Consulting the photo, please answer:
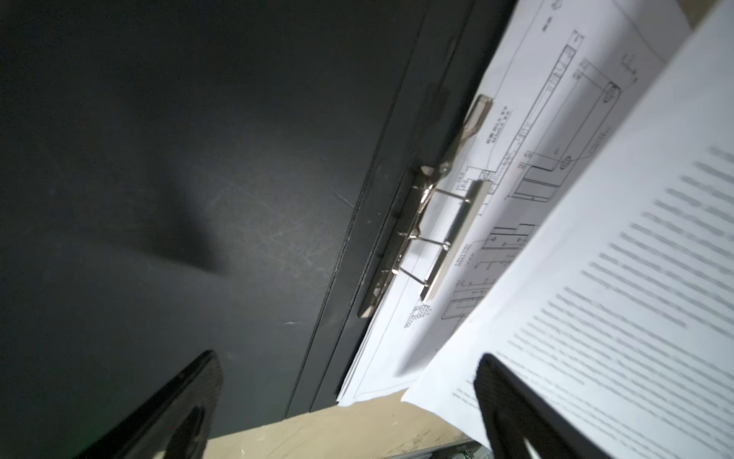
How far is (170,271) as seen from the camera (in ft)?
0.343

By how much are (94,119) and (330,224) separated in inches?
3.32

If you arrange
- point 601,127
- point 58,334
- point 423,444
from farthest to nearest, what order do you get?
point 423,444 → point 601,127 → point 58,334

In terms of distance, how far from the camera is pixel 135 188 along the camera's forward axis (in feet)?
0.280

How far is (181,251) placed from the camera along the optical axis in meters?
0.102

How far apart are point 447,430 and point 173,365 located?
0.442 meters

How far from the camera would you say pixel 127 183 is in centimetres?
8.4

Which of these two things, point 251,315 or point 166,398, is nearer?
point 166,398

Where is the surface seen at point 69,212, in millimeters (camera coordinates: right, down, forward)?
(-92, -4, 82)

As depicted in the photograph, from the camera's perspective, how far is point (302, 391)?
18.8cm

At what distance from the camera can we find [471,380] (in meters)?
0.235

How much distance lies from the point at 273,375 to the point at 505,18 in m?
0.214

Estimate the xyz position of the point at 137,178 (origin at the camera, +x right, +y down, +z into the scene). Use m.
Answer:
(-0.072, -0.014, 0.084)

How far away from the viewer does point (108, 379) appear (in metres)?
0.119

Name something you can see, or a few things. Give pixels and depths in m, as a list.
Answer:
- clip bar (448, 238): 0.134 m

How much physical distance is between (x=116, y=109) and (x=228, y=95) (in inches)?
1.19

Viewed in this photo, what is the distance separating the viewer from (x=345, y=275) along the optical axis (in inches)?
5.72

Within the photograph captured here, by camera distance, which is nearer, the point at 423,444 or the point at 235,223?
the point at 235,223
